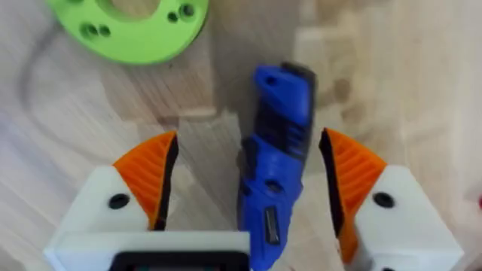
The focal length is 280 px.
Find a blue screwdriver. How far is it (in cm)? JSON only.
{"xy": [275, 162], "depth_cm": 20.0}
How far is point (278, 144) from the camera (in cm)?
20.2
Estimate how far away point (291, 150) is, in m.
0.203
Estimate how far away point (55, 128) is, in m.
0.212
